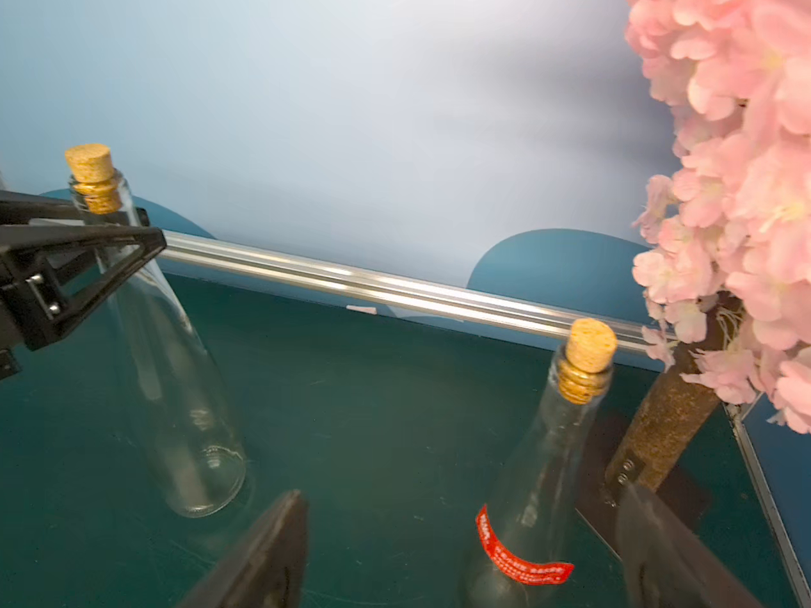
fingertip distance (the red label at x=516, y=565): 0.230 m
